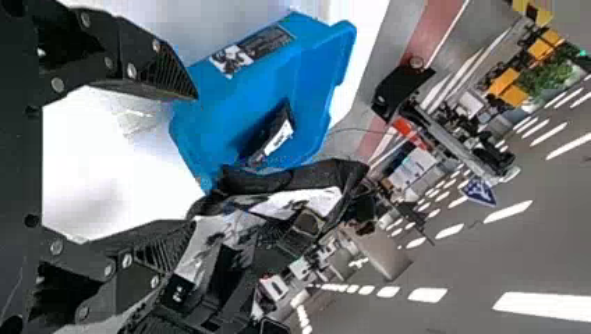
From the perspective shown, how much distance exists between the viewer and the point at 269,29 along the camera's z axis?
341mm

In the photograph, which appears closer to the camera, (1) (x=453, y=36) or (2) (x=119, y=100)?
(2) (x=119, y=100)

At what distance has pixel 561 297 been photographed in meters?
2.794

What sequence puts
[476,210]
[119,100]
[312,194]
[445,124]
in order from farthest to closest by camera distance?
[476,210] → [445,124] → [119,100] → [312,194]

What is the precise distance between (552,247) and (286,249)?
4611 mm

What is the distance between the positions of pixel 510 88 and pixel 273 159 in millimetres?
9273

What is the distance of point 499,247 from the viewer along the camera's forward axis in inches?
173.43

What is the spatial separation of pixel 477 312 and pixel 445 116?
234.1 cm

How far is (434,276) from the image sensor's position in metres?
5.123

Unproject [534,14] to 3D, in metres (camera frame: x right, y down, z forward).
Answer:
(1.524, -0.969, 1.909)

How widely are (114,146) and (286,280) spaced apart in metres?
8.189

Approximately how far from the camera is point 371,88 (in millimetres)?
3137

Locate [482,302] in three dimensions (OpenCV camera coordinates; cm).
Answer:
(225.3, 165.4, 359.7)

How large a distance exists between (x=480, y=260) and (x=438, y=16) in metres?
3.581

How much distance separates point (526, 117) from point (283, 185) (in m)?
11.353

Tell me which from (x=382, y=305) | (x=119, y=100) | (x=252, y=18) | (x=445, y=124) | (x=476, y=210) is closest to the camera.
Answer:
(x=119, y=100)

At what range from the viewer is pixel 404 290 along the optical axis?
5419mm

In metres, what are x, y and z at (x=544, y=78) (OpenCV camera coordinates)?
(6.363, -2.242, 7.650)

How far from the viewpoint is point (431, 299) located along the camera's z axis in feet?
14.735

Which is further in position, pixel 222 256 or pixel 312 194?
pixel 222 256

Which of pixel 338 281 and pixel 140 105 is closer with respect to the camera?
pixel 140 105

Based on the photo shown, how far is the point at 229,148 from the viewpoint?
1.656 feet

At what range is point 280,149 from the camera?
0.591m
